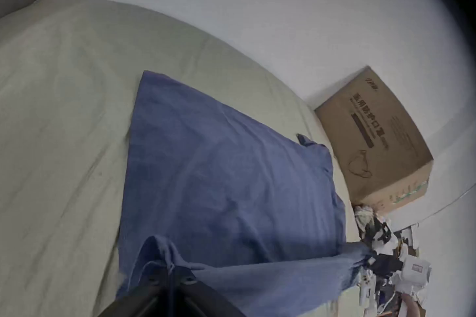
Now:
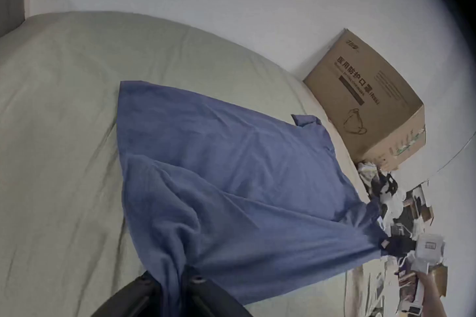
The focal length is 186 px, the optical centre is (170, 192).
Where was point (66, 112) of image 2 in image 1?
[50, 125]
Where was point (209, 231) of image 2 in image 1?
hidden
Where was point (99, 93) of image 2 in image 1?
[94, 103]
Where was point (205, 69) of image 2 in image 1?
[222, 88]
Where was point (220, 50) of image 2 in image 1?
[239, 66]
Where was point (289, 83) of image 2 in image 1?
[300, 108]
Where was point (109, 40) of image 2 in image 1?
[119, 35]
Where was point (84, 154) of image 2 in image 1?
[63, 190]
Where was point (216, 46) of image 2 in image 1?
[235, 60]
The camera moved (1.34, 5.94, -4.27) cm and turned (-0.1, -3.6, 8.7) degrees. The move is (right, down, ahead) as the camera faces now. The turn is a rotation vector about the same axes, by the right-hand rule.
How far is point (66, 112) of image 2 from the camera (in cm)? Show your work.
Match in image 1: (50, 125)
Lens distortion: too large to triangulate
Depth ≈ 23.2 cm
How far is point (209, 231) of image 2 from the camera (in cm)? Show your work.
Match in image 1: hidden, so can't triangulate
Depth ≈ 20.0 cm
